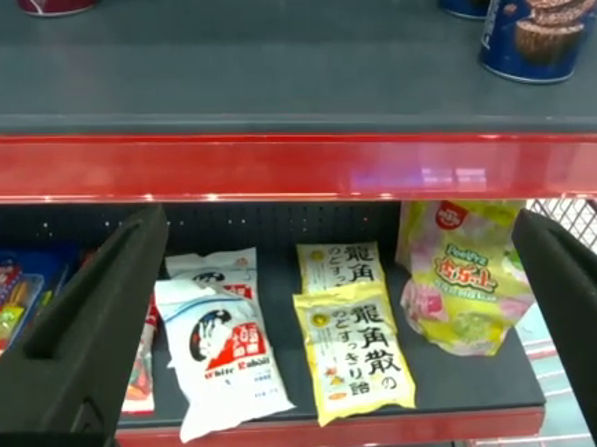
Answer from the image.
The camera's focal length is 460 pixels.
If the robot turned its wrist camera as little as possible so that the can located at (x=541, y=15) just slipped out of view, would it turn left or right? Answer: Left
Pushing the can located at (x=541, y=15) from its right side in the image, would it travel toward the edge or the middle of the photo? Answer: The middle
